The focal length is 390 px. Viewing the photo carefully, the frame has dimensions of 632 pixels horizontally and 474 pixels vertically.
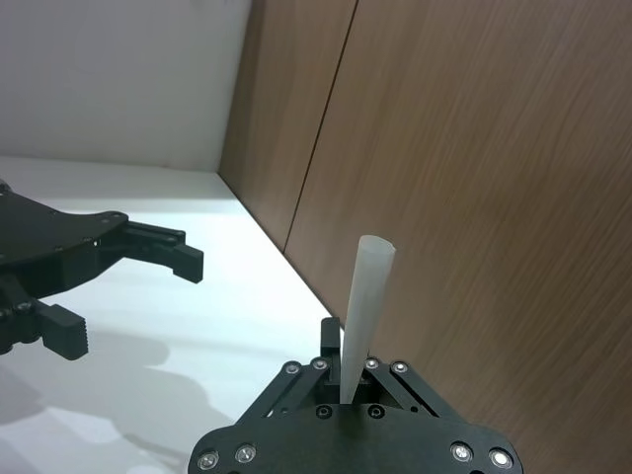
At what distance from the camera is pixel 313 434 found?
0.113 metres

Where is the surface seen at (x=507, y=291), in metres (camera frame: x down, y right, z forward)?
(0.050, 0.173, 0.353)

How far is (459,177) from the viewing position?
1.286ft

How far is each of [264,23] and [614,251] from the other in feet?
2.282

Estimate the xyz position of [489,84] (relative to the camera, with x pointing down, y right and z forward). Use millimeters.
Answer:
(-144, 162, 363)

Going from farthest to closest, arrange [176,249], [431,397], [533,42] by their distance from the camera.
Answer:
[533,42] > [176,249] > [431,397]

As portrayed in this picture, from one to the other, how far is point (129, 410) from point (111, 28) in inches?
26.39

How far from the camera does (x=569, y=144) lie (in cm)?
30.8

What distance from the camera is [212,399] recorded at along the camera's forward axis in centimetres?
39.1

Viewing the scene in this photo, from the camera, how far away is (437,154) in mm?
413

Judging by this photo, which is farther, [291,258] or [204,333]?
[291,258]

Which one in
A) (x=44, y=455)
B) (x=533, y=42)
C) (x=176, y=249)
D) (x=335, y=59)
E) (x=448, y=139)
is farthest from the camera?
(x=335, y=59)

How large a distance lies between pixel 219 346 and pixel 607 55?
45.6cm

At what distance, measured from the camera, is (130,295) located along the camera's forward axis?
19.21 inches

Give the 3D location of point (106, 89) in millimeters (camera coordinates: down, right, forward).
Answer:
(-286, -409, 744)

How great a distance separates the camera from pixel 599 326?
0.292 metres

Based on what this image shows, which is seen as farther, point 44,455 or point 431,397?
point 44,455

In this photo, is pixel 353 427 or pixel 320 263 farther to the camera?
pixel 320 263

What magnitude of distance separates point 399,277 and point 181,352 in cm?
26.4

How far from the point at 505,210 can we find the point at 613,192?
0.085 metres

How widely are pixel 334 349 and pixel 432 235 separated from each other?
30.3 centimetres

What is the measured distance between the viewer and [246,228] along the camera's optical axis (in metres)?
0.736

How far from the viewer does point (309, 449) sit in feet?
0.358
